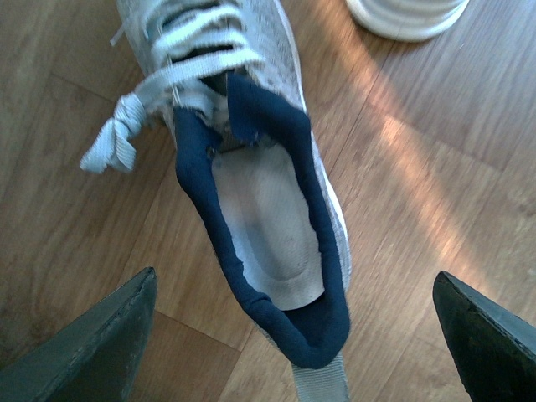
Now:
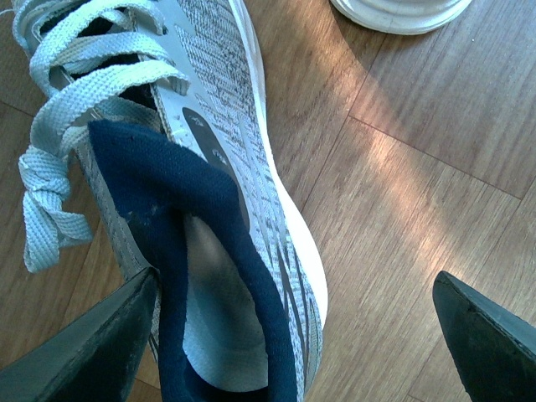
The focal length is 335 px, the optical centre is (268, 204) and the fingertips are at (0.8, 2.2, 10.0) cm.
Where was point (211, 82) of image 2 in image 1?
[275, 66]
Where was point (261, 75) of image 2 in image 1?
[299, 69]
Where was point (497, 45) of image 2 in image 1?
[480, 50]
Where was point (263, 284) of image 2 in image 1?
[319, 197]
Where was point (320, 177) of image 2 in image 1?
[342, 152]
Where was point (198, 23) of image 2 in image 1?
[263, 24]
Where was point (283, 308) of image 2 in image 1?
[331, 220]
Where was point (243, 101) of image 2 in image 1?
[292, 83]
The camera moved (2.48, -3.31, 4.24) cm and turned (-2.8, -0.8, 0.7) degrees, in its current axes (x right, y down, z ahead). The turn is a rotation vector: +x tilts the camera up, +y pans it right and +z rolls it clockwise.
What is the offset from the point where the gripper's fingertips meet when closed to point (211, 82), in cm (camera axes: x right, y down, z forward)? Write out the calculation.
In image 1: (275, 66)
Lens distortion: small
Corrected for the turn = (275, 66) rotated by (2.8, 0.8, -0.7) degrees = (278, 46)
Parallax in x = 278 - 211 = 67 px
Pixels from centre = 278 - 268 = 10 px
Depth = (focal length * move right - pixels from centre * move ahead) / parallax = (335 * 2.48 - 10 * 4.24) / 67 = (830.8 - 42.4) / 67 = 788.4 / 67 = 11.8 cm
Right of the camera = (x - centre x) * depth / focal length = (211 - 268) * 11.8 / 335 = -2.0 cm
Down from the camera = (y - centre y) * depth / focal length = (82 - 204) * 11.8 / 335 = -4.3 cm
From the fingertips = (right, down, depth) - fingertips = (-2.0, -4.3, 11.8) - (0.8, 2.2, 10.0) = (-2.8, -6.5, 1.8) cm
Between the fingers? no
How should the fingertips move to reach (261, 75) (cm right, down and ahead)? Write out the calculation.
In image 1: (299, 69)
Lens distortion: small
Corrected for the turn = (299, 69) rotated by (2.8, 0.8, -0.7) degrees = (303, 49)
Parallax in x = 303 - 261 = 42 px
Pixels from centre = 303 - 268 = 35 px
Depth = (focal length * move right - pixels from centre * move ahead) / parallax = (335 * 2.48 - 35 * 4.24) / 42 = (830.8 - 148.4) / 42 = 682.4 / 42 = 16.2 cm
Right of the camera = (x - centre x) * depth / focal length = (261 - 268) * 16.2 / 335 = -0.3 cm
Down from the camera = (y - centre y) * depth / focal length = (75 - 204) * 16.2 / 335 = -6.2 cm
From the fingertips = (right, down, depth) - fingertips = (-0.3, -6.2, 16.2) - (0.8, 2.2, 10.0) = (-1.1, -8.4, 6.2) cm
Between the fingers? no
